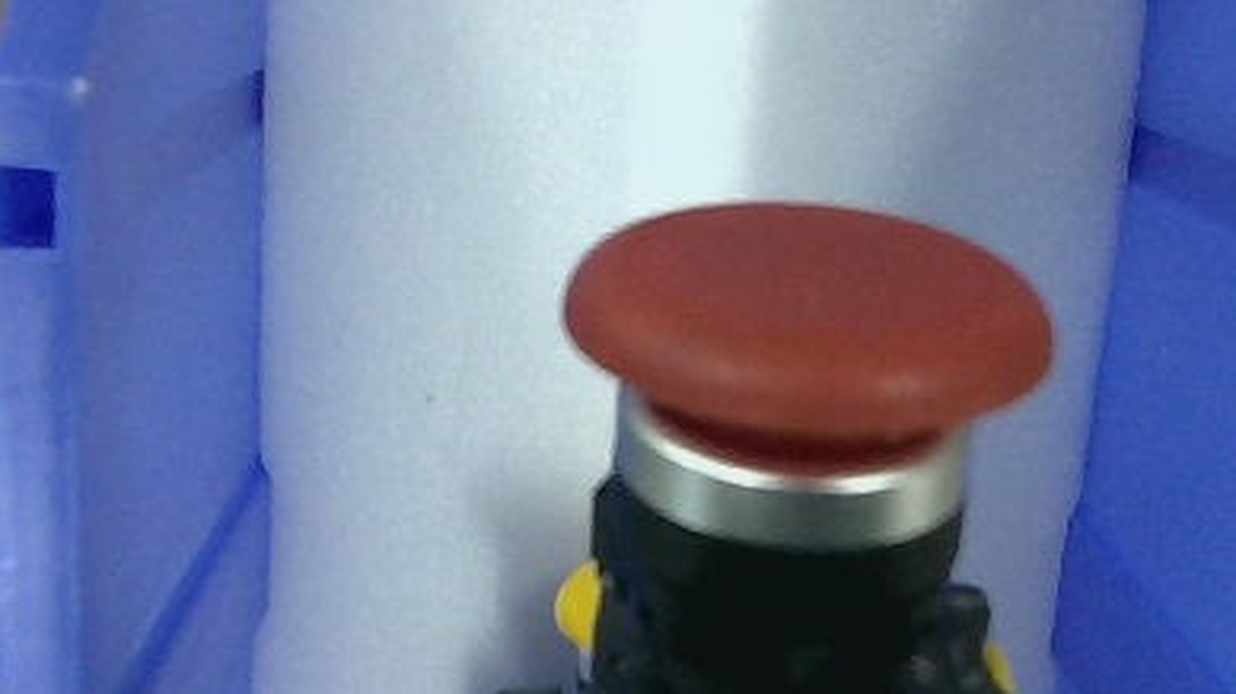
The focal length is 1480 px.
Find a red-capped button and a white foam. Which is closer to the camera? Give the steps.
Red-capped button: pixel (782, 326), depth ≈ 13.3 cm
White foam: pixel (555, 30), depth ≈ 29.0 cm
Comparison: 13.3 < 29.0
Closer: red-capped button
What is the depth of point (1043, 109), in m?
0.30
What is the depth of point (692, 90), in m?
0.29
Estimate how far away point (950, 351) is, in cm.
13.3
